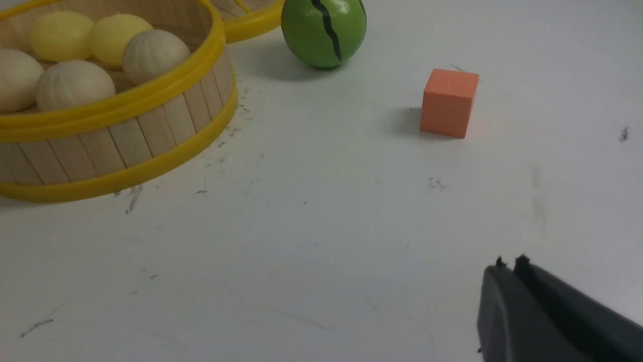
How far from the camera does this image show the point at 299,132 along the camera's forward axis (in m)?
0.355

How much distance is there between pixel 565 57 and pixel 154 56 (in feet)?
1.153

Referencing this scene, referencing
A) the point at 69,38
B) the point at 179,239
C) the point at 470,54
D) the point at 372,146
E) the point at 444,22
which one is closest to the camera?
the point at 179,239

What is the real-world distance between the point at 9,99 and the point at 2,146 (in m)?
0.036

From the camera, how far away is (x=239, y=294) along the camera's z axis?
0.251 m

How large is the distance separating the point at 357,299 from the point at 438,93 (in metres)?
0.160

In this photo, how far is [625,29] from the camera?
0.444 meters

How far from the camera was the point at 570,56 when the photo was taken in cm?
41.2

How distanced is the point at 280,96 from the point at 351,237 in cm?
17.2

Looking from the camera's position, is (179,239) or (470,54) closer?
(179,239)

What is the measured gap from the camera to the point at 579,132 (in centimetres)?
33.4

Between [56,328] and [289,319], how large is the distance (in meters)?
0.125

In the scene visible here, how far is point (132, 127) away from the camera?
29.6 centimetres

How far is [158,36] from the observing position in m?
0.347

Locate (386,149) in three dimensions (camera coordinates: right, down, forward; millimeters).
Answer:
(41, -29, 334)

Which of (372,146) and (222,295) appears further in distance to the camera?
(372,146)

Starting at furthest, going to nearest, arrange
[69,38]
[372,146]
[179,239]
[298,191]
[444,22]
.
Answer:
[444,22] → [69,38] → [372,146] → [298,191] → [179,239]

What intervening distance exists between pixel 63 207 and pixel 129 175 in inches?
1.88

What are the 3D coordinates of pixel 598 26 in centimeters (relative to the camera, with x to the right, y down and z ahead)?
(26.5, -16.1, 45.2)

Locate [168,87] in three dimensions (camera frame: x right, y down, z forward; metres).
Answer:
(-0.107, -0.067, 0.300)

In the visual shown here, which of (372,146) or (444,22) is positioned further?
(444,22)

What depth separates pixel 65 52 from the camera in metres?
0.384

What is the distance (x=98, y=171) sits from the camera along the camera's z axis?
304 millimetres
